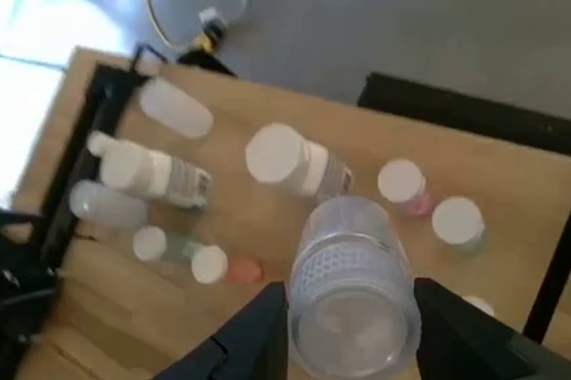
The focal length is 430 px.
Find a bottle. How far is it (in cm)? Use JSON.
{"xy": [292, 164], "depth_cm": 26.3}
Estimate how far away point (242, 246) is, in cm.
36.5
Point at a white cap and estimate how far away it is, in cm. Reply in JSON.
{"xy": [209, 265], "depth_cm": 30.1}
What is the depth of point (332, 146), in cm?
35.0
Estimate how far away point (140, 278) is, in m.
0.595
